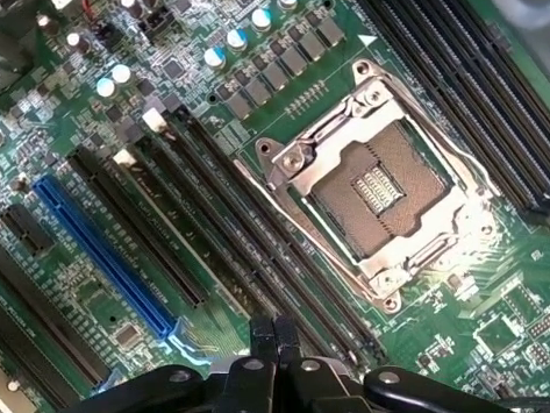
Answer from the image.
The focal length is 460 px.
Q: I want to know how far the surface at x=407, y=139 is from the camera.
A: about 21.1 centimeters
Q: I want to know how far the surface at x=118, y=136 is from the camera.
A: about 20.2 centimeters
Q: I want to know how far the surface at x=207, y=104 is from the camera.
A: about 20.5 centimeters
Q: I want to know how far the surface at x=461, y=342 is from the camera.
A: about 22.5 centimeters
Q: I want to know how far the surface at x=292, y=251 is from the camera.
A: about 20.9 centimeters
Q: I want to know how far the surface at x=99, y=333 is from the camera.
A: about 21.3 centimeters
